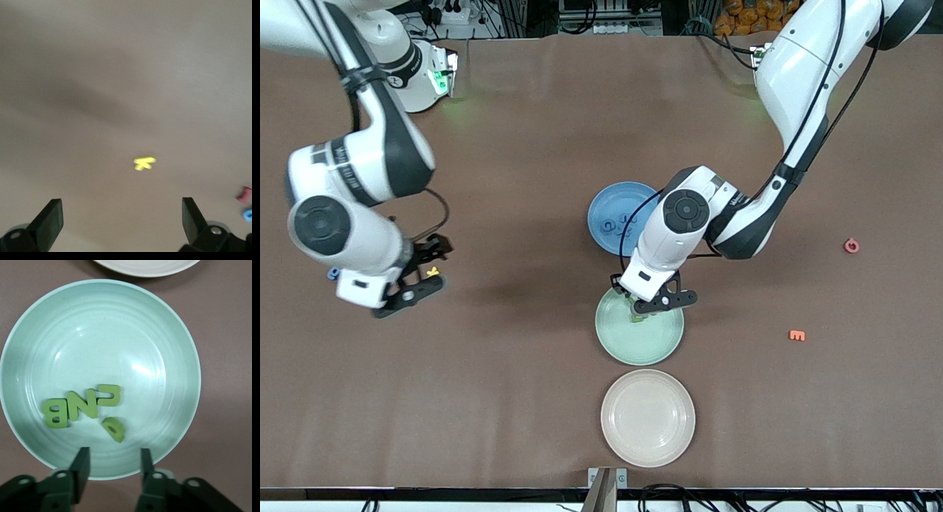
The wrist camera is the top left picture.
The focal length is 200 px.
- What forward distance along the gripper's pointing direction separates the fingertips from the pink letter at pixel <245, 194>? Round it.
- 22 cm.
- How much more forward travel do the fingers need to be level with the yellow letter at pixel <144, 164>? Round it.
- 20 cm.
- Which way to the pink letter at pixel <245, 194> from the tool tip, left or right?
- Right.
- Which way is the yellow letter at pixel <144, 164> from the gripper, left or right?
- Right.
